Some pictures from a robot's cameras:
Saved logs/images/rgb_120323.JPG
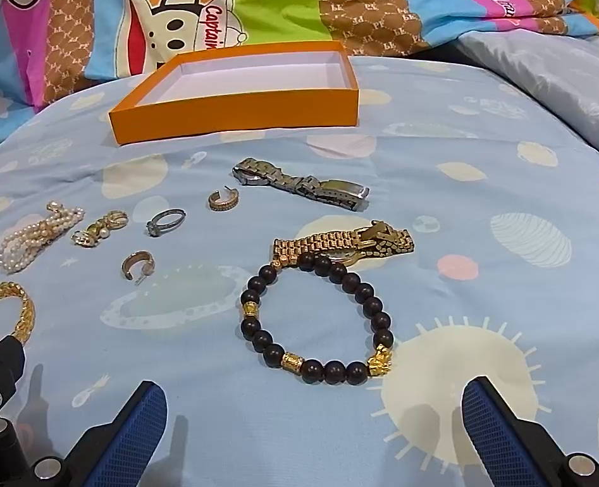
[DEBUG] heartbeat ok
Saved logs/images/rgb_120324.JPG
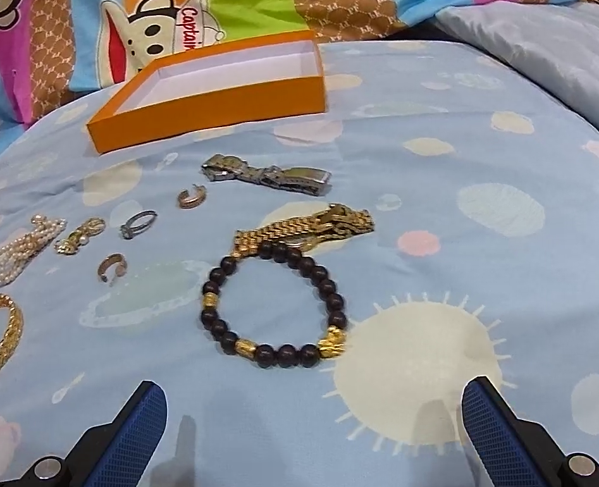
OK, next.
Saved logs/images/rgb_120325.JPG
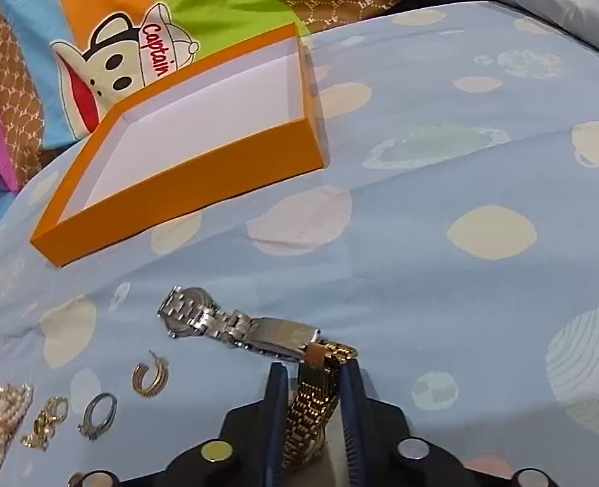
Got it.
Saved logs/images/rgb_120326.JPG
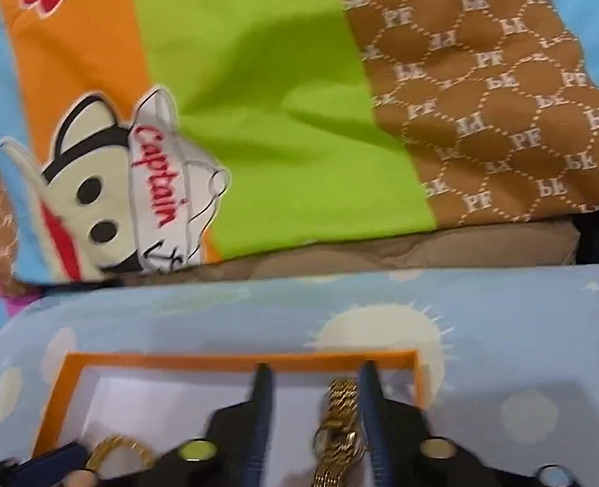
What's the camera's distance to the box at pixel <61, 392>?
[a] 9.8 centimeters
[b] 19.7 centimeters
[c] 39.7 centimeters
b

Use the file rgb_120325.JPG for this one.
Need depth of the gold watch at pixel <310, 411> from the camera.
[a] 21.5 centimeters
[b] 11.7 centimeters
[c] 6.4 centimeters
b

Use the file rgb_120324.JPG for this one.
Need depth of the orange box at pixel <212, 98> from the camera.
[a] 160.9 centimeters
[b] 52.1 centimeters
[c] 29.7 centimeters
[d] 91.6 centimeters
c

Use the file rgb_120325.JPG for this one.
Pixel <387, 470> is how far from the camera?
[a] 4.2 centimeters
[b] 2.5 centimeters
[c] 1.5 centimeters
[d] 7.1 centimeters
d

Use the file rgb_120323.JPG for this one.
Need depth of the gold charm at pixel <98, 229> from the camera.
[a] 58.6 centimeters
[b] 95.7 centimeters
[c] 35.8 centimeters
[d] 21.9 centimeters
d

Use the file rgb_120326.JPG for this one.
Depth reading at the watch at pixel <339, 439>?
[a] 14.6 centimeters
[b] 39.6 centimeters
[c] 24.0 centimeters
a

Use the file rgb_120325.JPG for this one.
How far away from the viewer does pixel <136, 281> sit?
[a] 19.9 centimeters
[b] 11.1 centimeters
a

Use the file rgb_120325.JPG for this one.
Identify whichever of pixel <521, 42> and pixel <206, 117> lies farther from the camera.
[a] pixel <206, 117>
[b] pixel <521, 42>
a

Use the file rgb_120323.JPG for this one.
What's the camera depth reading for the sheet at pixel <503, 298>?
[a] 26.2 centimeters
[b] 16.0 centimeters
b

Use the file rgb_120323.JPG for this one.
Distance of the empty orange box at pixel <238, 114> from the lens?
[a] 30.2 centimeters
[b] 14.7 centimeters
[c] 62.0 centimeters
a

